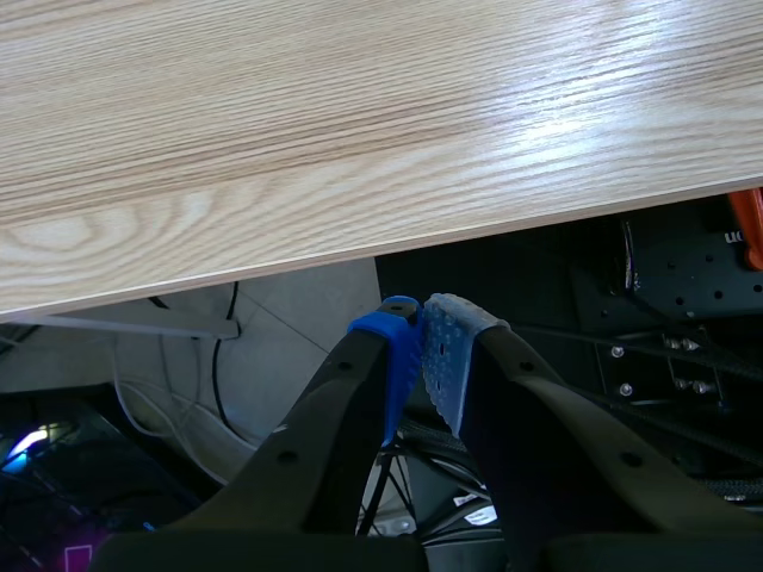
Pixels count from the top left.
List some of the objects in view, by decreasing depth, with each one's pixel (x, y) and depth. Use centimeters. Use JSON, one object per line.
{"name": "black cable", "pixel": [419, 433], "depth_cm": 37.5}
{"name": "black cable", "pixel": [433, 526], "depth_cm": 36.5}
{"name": "black cable", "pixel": [678, 329], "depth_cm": 34.7}
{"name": "black cable", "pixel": [738, 368], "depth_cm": 31.7}

